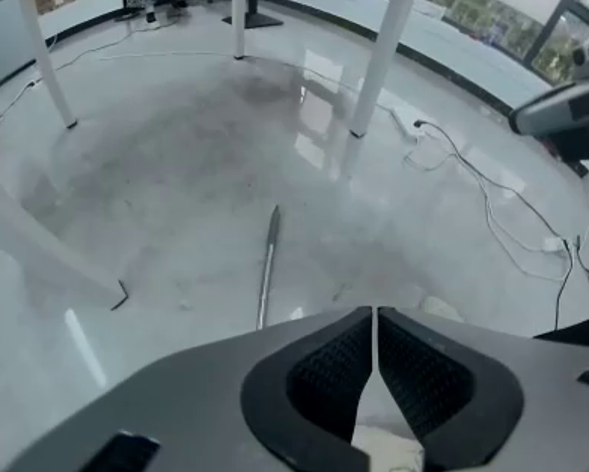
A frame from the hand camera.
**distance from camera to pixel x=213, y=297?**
Approx. 52.6 centimetres.

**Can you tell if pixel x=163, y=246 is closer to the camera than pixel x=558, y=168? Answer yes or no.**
Yes.

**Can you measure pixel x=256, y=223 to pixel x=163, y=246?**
Approx. 24.3 centimetres.

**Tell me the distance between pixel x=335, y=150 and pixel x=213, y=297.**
Approx. 59.1 centimetres.

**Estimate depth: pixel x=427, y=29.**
Approx. 114.4 centimetres.

